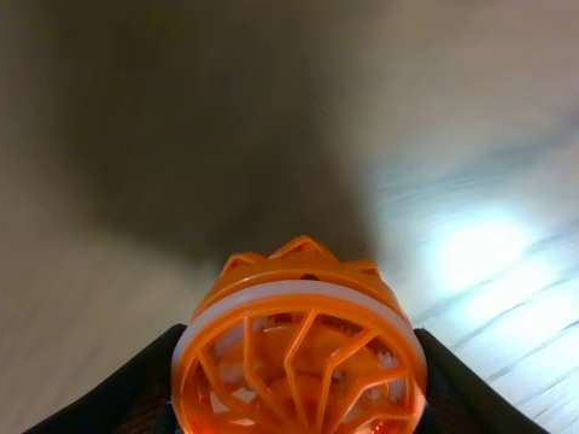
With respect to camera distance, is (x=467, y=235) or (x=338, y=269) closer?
(x=338, y=269)

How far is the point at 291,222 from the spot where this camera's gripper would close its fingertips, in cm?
3.6

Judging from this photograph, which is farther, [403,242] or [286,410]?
[403,242]

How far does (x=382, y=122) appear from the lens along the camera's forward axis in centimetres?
9.6

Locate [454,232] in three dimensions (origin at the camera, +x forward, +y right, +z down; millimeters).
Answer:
(106, 45, 4)

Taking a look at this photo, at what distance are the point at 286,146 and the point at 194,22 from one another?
0.036 m

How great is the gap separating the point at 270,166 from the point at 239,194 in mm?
12

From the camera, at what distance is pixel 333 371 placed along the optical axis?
2.96 inches

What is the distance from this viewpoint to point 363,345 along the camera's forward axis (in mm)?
73

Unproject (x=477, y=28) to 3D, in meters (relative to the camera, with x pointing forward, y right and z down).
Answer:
(0.086, 0.042, -0.042)

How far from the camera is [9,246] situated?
119mm

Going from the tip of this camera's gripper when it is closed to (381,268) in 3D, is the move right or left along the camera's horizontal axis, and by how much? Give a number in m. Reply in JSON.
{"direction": "right", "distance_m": 0.025}

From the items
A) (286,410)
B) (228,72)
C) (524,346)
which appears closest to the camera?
(286,410)

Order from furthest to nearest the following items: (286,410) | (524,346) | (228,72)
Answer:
1. (524,346)
2. (228,72)
3. (286,410)

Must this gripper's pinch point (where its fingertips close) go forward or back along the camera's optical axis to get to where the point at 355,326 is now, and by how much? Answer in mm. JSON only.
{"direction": "back", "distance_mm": 20}

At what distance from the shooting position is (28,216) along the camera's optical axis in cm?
11.4

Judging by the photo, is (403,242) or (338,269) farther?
(403,242)

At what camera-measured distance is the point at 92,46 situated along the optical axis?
94mm

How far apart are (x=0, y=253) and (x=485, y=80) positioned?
14.4 cm

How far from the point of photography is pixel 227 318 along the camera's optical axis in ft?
0.244

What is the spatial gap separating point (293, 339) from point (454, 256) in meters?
0.059

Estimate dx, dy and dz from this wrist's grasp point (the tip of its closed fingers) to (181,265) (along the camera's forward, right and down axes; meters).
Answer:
(0.022, -0.034, -0.020)

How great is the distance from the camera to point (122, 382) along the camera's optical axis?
0.065m

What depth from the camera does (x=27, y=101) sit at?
0.101 m

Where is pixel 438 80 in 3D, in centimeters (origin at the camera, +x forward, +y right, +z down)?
(9.1, 3.5, -3.2)

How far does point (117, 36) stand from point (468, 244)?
104 millimetres
